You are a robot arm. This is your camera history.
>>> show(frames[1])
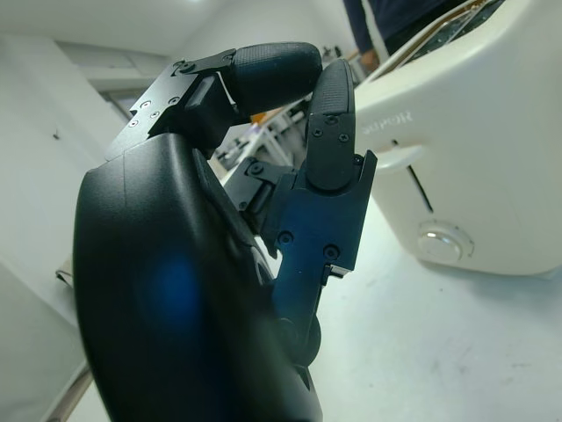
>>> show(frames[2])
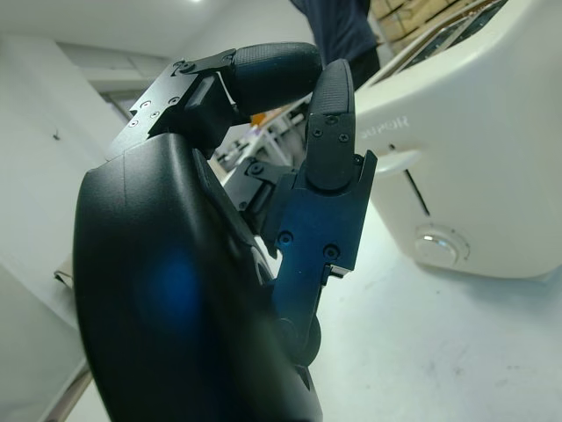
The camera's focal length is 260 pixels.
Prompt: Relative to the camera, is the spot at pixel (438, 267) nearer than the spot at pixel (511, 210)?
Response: no

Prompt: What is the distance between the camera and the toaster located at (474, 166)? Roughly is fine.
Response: Looks like 16 centimeters.

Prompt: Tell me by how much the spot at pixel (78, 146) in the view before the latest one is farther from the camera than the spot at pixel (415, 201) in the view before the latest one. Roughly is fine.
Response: Depth difference is 142 centimeters.

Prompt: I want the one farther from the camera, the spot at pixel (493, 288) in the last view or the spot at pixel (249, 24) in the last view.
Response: the spot at pixel (249, 24) in the last view

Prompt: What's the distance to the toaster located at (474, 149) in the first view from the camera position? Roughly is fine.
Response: 15 centimeters from the camera.

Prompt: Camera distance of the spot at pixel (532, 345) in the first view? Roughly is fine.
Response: Roughly 15 centimeters.

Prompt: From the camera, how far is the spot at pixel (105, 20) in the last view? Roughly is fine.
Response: 209 centimeters from the camera.

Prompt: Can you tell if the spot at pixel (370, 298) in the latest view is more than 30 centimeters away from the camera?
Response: no

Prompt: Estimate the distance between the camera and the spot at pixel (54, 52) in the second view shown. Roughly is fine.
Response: I'd estimate 185 centimeters.

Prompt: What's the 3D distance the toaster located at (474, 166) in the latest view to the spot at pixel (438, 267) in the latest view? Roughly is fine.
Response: I'd say 12 centimeters.

